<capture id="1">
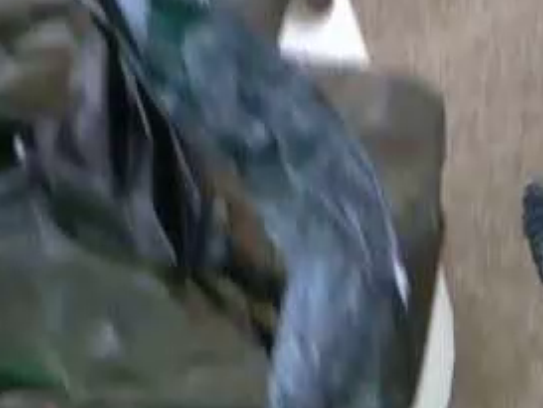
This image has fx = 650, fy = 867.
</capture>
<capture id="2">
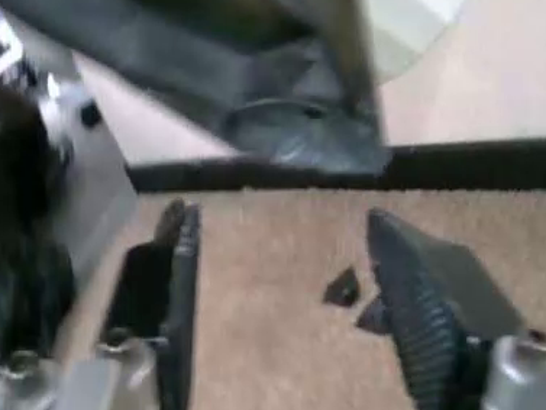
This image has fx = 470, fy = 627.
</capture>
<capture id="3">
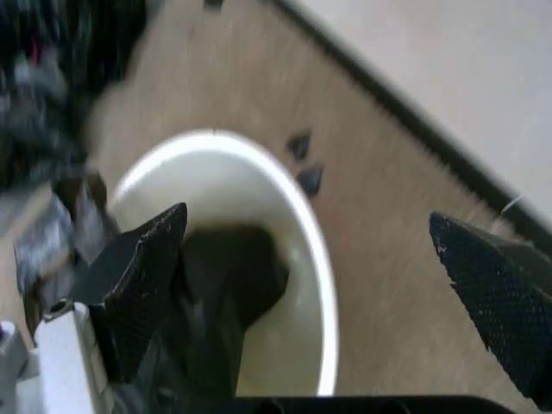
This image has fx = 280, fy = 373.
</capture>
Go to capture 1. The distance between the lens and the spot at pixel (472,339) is 16.2 inches.
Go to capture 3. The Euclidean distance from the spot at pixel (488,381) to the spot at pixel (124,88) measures 32.7 inches.
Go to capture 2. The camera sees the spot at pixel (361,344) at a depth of 21.1 inches.
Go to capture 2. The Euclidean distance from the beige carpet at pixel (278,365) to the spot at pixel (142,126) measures 17.2 inches.
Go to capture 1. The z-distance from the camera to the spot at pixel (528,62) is 19.6 inches.
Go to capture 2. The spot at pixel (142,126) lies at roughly 32.6 inches from the camera.
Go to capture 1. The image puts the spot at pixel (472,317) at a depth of 16.5 inches.
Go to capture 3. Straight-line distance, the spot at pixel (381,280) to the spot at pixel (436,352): 4.2 inches.
